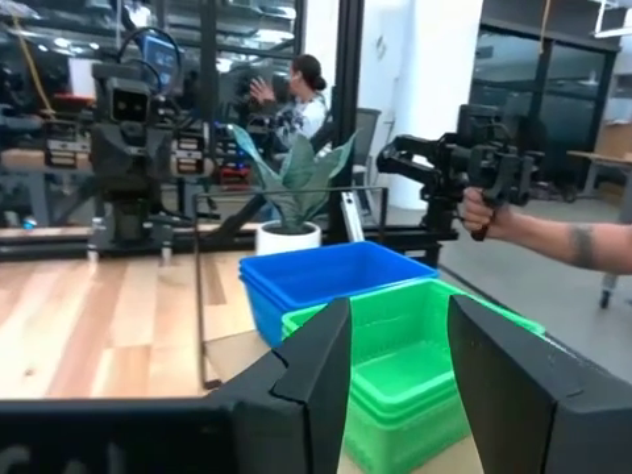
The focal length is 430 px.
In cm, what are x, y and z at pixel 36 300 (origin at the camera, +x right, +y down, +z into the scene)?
(-35.0, 8.1, 57.1)

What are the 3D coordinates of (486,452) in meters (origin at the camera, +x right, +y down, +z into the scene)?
(0.033, 0.042, 0.079)

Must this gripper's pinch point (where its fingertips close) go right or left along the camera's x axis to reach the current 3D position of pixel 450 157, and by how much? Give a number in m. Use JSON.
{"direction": "right", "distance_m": 0.238}

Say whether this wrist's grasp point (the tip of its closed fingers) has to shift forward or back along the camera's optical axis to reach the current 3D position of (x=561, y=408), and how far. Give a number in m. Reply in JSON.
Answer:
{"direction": "back", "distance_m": 0.055}

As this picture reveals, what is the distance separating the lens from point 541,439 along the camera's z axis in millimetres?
58

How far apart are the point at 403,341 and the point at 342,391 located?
0.970 feet

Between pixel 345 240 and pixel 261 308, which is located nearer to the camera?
pixel 261 308

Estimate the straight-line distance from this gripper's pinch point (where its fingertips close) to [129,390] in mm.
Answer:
372

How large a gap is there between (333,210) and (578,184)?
4.99 meters

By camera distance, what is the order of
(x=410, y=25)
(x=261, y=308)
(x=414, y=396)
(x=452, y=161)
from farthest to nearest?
(x=410, y=25) → (x=452, y=161) → (x=261, y=308) → (x=414, y=396)

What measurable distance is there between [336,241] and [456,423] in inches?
23.07

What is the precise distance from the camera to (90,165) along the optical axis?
0.55 m

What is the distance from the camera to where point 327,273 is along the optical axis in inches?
17.77

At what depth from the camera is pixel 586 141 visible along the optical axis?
463.5cm

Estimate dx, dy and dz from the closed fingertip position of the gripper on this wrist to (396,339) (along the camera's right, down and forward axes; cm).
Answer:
(4.9, 6.8, 25.6)

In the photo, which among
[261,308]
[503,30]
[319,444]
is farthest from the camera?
[503,30]

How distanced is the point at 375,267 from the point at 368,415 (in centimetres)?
24.7

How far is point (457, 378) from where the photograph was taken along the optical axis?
9.4 cm

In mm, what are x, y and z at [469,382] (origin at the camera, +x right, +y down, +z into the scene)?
(32, 31, 87)

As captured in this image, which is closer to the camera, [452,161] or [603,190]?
[452,161]

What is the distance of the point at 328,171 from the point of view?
0.67 metres

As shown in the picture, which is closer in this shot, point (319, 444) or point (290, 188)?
point (319, 444)

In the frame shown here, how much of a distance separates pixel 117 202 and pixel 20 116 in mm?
3217

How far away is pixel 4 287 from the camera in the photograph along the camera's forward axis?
0.61 metres

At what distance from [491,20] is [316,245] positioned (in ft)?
15.26

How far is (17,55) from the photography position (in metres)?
3.31

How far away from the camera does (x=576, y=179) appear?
472.1 cm
